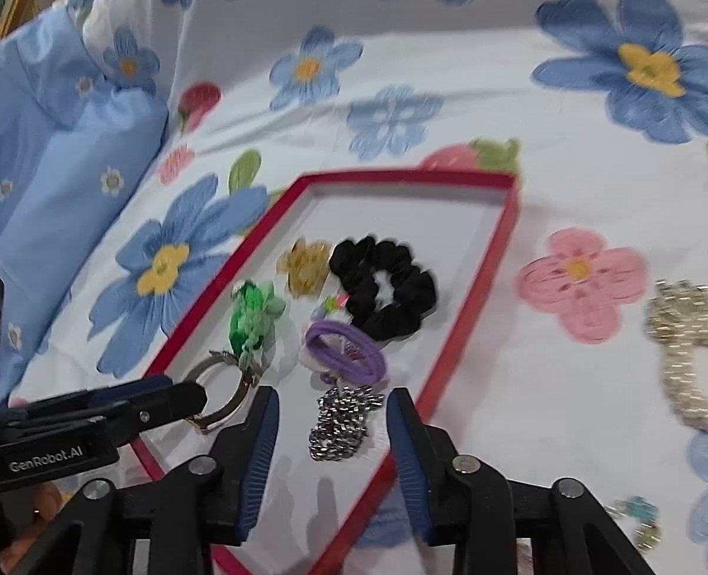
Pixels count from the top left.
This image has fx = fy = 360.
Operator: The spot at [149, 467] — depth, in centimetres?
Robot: The depth is 19.8 cm.
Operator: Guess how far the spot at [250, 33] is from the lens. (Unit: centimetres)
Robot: 42.4 cm, roughly.
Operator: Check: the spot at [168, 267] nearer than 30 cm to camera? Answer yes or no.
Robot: No.
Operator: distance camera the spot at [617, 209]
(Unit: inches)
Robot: Estimated at 7.7 in.
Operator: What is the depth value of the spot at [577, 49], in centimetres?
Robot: 28.0 cm, roughly.
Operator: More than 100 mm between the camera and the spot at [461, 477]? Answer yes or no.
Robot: No.
